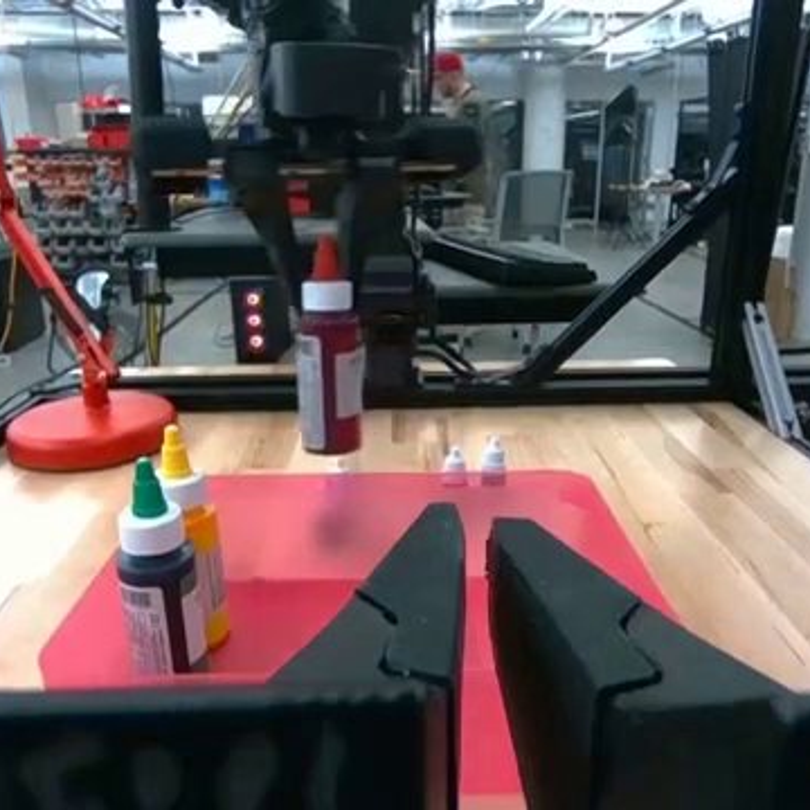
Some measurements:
Prompt: Looking down the gripper's axis, how far ahead of the tips is the bottle at (327, 370)? Tell me briefly.
Response: Estimated 292 mm.

Prompt: L/R offset to the bottle at (327, 370) from the tips? Answer in a sentence.
Response: That's 60 mm to the left.

